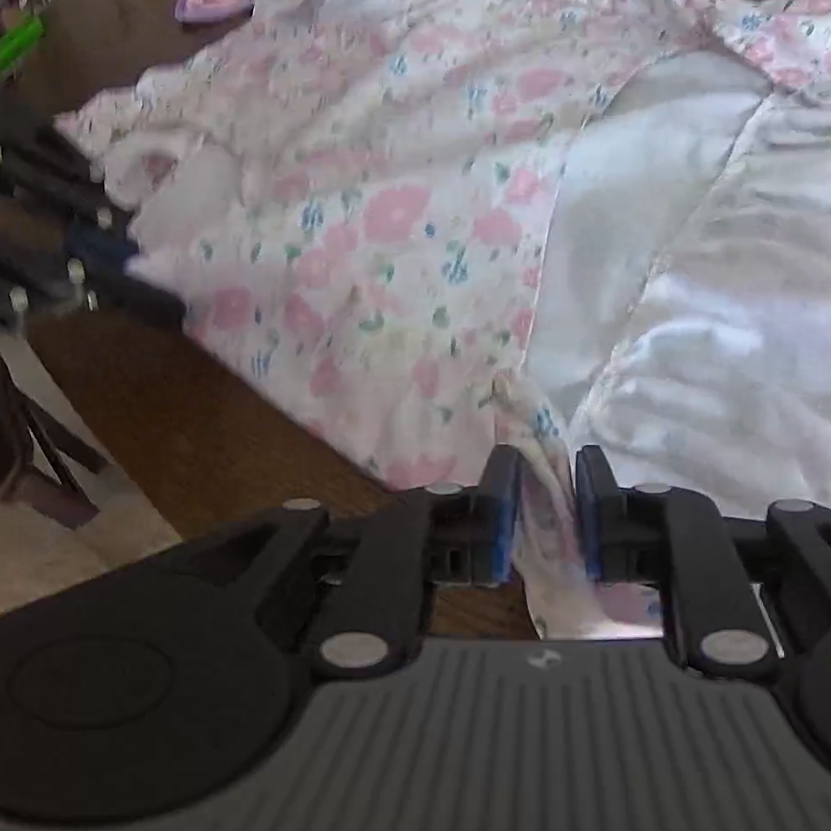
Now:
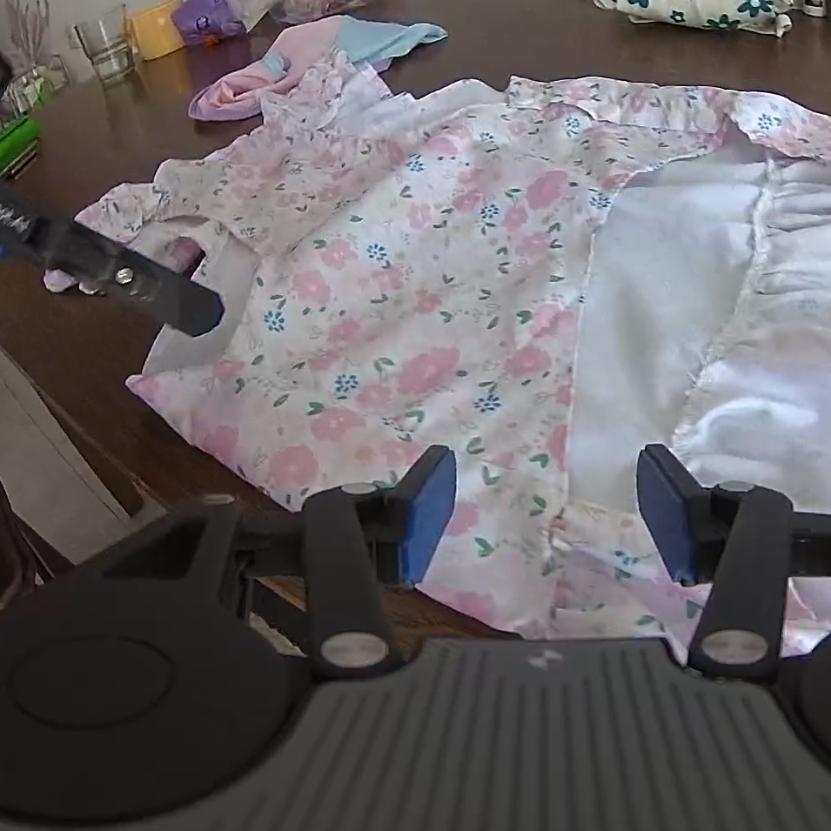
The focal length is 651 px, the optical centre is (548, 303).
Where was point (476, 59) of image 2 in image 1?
out of view
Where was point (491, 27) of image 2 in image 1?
out of view
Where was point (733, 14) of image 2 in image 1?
out of view
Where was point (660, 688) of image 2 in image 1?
on the gripper
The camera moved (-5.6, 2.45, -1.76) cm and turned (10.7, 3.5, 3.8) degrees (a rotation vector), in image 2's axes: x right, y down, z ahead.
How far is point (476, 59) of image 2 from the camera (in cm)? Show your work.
In image 1: out of view, so can't triangulate
Depth by eye ≈ 55.6 cm
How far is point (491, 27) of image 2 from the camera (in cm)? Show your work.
In image 1: out of view, so can't triangulate
Depth by eye ≈ 63.4 cm
